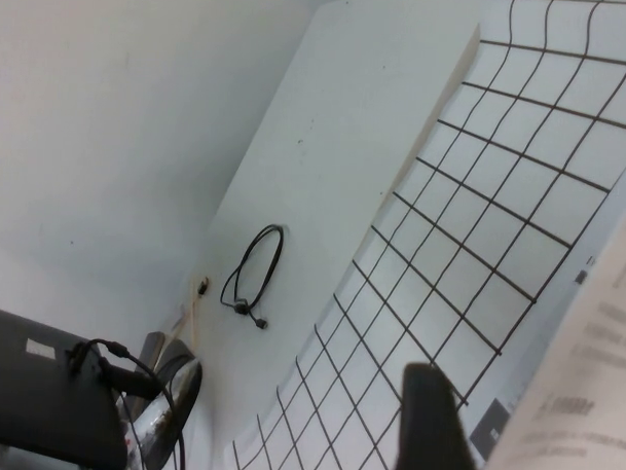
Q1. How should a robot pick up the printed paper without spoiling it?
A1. Grip it lightly near an edge and lift it slowly so that it doesn't crease or tear.

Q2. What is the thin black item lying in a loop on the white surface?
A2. It is a coiled black cable or cord.

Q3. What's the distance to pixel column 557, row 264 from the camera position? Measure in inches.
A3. ~16.1 in.

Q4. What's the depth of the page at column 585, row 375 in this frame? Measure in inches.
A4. ~13.7 in.

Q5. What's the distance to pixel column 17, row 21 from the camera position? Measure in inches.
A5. ~49.4 in.

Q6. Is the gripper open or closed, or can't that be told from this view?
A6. Can't be told from this view

